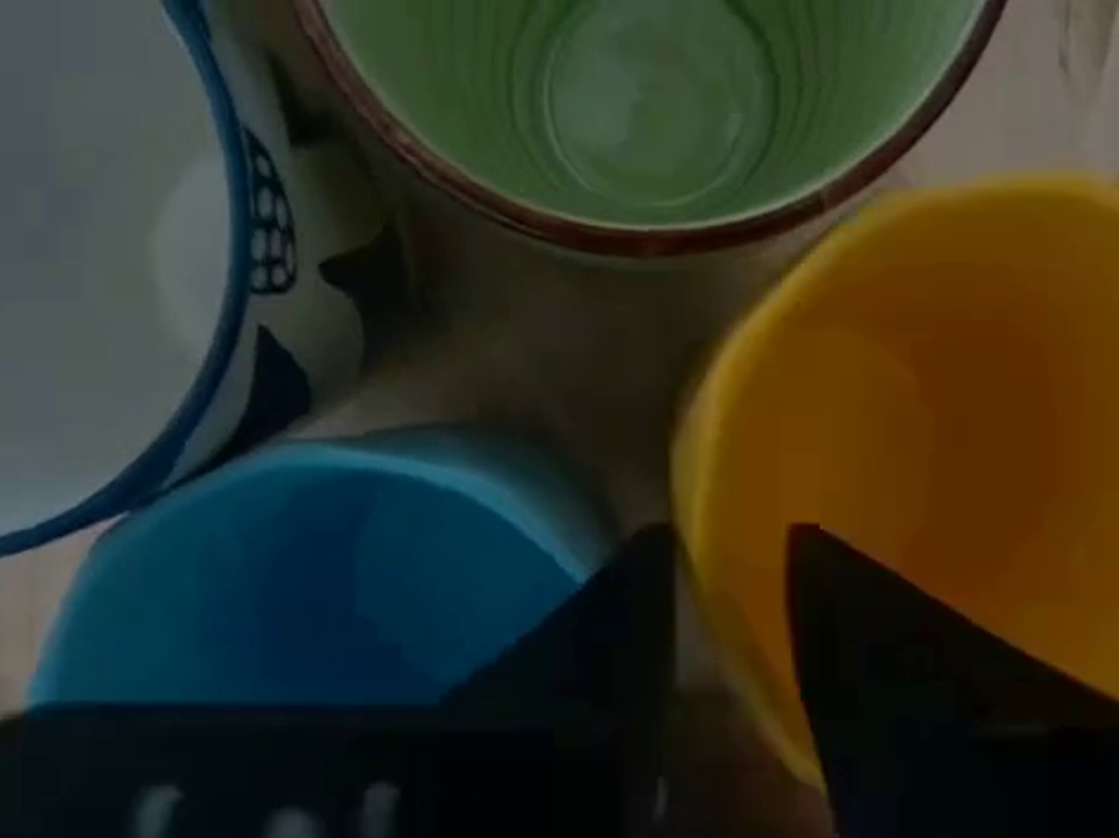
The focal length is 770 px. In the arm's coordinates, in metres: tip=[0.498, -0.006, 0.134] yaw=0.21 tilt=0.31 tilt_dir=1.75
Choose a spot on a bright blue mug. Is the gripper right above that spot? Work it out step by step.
Bright blue mug: pixel (416, 530)
Spot straight below the gripper: (744, 565)
Gap right in the image ≈ -0.075 m
Gap up in the image ≈ -0.010 m, after correcting for the viewing angle (in raw pixels, the point is above the landing spot)
Image right, in the arm's axes = (cos(yaw), sin(yaw)) = (cos(0.21), sin(0.21)) = (0.978, 0.208)
Image up, in the arm's axes = (-sin(yaw), cos(yaw)) = (-0.208, 0.978)
Move = gap right * image right + gap up * image up = -0.075 * (0.978, 0.208) + (-0.010) * (-0.208, 0.978) = (-0.071, -0.025) m
Goal = tip + move = (0.498, -0.006) + (-0.071, -0.025) = (0.427, -0.031) m
Distance to move = sqrt((-0.071)^2 + (-0.025)^2) = 0.075 m
Lined up (within 0.02 m)? 0.075 >= 0.02, so no
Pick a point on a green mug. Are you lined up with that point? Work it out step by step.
Green mug: pixel (649, 127)
Spot straight below the gripper: (744, 565)
Gap right in the image ≈ -0.015 m
Gap up in the image ≈ 0.091 m
Image right, in the arm's axes = (cos(yaw), sin(yaw)) = (cos(0.21), sin(0.21)) = (0.978, 0.208)
Image up, in the arm's axes = (-sin(yaw), cos(yaw)) = (-0.208, 0.978)
Move = gap right * image right + gap up * image up = -0.015 * (0.978, 0.208) + 0.091 * (-0.208, 0.978) = (-0.034, 0.086) m
Goal = tip + move = (0.498, -0.006) + (-0.034, 0.086) = (0.464, 0.080) m
Distance to move = sqrt((-0.034)^2 + 0.086^2) = 0.092 m
Lined up (within 0.02 m)? 0.092 >= 0.02, so no
